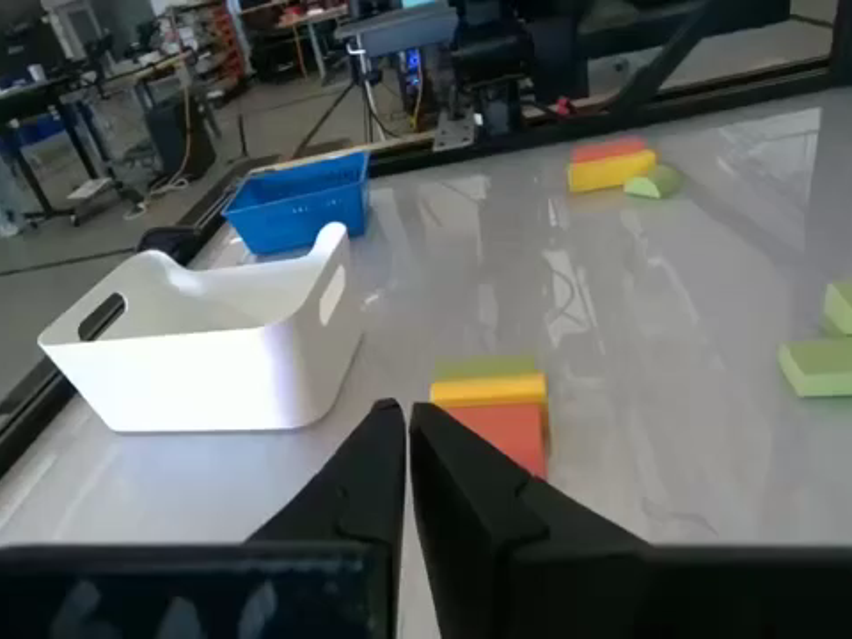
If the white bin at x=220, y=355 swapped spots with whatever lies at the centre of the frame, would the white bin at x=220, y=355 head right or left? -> Right.
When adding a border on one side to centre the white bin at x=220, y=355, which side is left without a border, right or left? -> Right.
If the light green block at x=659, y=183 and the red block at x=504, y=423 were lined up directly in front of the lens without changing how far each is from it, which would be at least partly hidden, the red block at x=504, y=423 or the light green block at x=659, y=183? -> The light green block.
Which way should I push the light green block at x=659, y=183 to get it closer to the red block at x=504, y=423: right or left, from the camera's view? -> Left.
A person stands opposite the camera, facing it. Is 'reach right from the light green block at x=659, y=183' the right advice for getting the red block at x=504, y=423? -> Yes.
